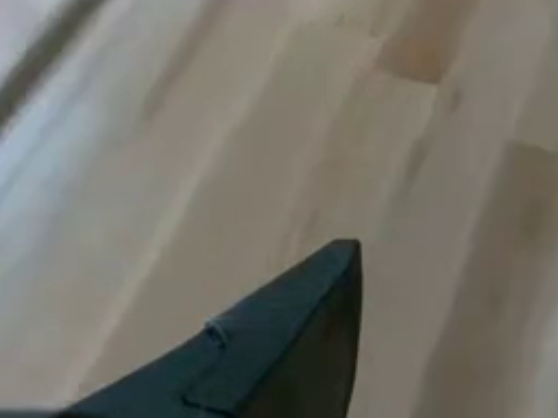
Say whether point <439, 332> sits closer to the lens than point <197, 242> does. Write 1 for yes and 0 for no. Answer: 1
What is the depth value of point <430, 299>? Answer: 30.5 centimetres
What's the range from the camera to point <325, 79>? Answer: 37.3 centimetres
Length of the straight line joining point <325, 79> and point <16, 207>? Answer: 16.1 centimetres
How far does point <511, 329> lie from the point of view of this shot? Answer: 29.0 centimetres
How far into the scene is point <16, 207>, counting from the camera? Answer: 37.8 centimetres
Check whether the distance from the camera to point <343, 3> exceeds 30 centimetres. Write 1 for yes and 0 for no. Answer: 1
